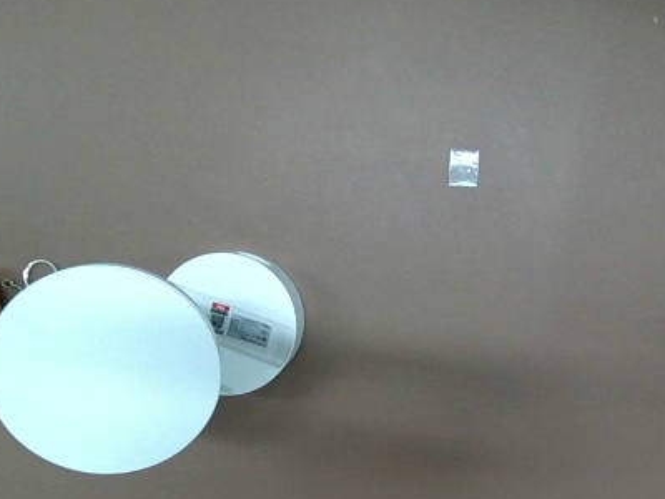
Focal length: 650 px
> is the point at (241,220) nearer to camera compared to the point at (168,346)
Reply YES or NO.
NO
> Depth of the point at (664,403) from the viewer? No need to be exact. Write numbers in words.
Fifty-three centimetres
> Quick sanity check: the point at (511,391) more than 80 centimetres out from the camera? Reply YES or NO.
NO
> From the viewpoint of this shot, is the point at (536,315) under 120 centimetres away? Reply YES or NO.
YES
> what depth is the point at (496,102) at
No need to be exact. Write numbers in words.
Fifty-three centimetres
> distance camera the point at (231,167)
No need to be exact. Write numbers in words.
Fifty-six centimetres
